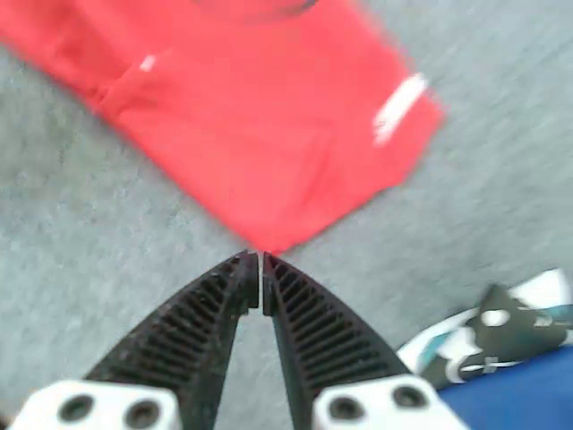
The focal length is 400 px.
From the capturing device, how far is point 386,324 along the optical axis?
0.285m

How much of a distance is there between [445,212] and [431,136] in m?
0.053

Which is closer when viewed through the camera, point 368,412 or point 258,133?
point 368,412

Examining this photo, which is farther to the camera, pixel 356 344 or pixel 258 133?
pixel 258 133

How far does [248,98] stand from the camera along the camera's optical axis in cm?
23.9

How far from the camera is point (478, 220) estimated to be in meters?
0.278

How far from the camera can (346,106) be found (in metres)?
0.245

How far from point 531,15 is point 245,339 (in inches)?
10.90

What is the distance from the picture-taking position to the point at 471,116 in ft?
0.858

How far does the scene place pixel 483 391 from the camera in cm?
24.0

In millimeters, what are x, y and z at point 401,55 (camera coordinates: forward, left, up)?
(246, -65, 96)

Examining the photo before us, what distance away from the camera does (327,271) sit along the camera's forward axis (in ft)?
0.891

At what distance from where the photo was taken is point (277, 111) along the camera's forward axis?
0.241m

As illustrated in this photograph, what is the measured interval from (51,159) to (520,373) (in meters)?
0.300

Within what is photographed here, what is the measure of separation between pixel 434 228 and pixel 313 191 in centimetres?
9.0

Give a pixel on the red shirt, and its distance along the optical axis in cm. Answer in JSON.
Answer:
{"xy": [260, 124], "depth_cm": 24.2}

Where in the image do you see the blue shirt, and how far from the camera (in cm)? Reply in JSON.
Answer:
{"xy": [529, 394], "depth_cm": 22.7}

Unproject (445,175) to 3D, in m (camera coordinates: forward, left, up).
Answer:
(0.268, -0.100, 0.027)

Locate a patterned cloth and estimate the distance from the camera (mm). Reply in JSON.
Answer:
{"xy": [483, 339], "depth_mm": 245}

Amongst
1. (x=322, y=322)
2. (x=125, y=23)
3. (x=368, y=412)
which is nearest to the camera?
(x=368, y=412)
